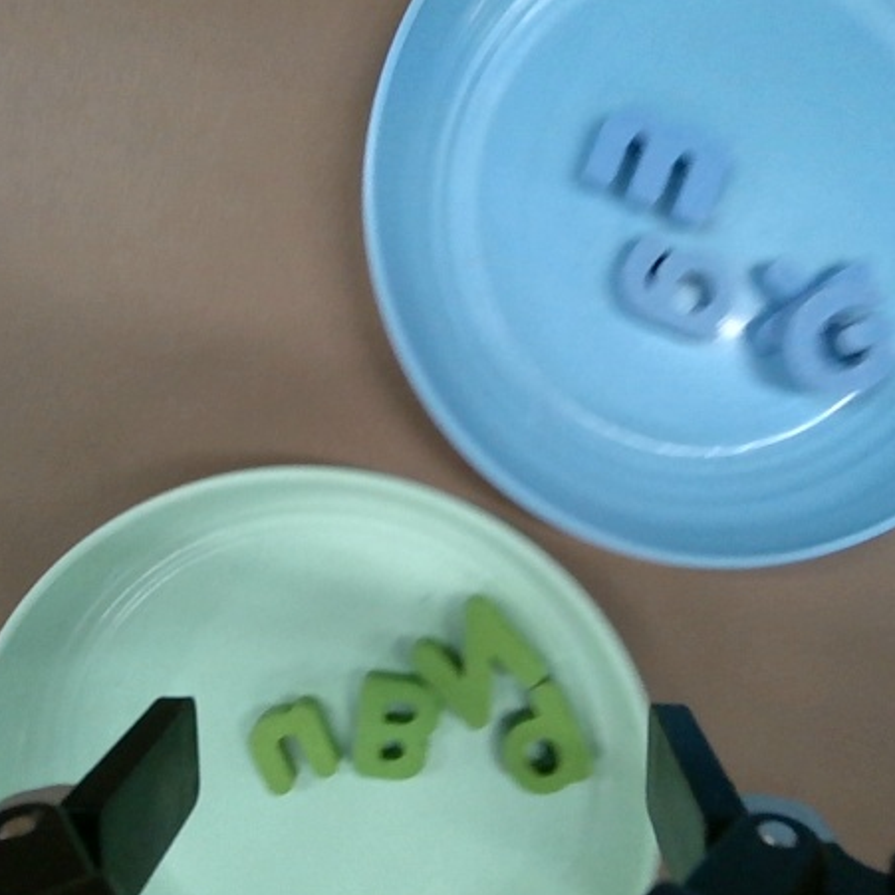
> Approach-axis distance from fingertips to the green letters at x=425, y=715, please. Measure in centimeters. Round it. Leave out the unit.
6
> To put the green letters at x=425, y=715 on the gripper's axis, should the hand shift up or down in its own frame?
down
